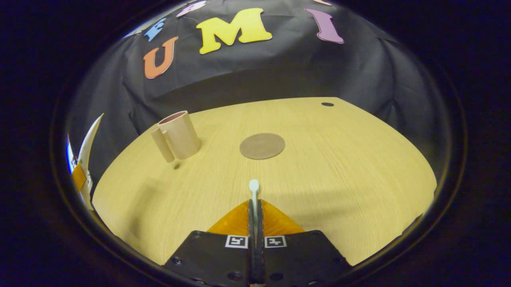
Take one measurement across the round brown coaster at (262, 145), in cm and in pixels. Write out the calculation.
Physical size ≈ 9.5 cm
Opposite edges: (239, 146), (284, 146)
Apparent size = 284 - 239 = 45 px
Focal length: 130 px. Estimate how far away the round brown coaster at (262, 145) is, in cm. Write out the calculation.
Distance from the camera = focal length · physical size / apparent size = 130 · 9.5 / 45 = 27.4 cm
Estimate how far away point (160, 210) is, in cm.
14.2
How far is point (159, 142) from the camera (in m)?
0.188
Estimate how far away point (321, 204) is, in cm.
13.2
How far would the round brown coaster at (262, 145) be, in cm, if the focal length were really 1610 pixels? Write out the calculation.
Distance from the camera = focal length · physical size / apparent size = 1610 · 9.5 / 45 = 339.9 cm
